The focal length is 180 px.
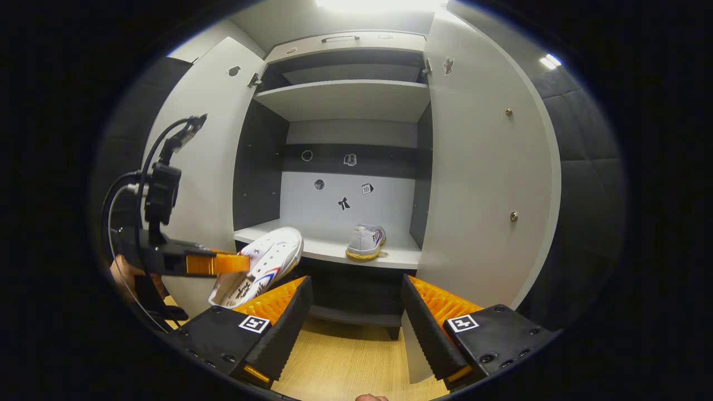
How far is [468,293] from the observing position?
0.460 feet

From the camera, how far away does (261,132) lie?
0.45 meters

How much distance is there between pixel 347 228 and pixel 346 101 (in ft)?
1.53

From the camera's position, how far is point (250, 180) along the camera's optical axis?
451 millimetres

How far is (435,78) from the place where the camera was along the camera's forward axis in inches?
10.15

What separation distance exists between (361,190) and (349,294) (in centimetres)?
38.4

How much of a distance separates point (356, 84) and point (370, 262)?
0.47m

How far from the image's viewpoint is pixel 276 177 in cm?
59.4

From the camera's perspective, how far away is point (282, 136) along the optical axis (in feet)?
1.88

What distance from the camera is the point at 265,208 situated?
55.1 cm

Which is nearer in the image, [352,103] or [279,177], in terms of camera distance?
[352,103]

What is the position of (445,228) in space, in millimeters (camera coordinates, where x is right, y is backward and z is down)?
(131, -241, 40)

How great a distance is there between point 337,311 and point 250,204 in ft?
1.37

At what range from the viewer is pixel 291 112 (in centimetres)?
50.9

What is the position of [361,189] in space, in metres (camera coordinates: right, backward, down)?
(0.012, -0.608, -0.060)

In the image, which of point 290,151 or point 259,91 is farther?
point 290,151

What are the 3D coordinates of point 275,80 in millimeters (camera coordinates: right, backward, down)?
(-270, -400, -461)

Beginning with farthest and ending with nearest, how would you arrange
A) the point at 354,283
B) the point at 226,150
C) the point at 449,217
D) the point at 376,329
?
the point at 354,283 → the point at 376,329 → the point at 226,150 → the point at 449,217

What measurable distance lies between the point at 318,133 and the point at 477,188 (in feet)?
1.93

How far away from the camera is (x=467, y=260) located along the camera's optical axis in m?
0.16

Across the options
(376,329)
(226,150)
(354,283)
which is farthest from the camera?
(354,283)

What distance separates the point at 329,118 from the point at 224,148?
1.307ft
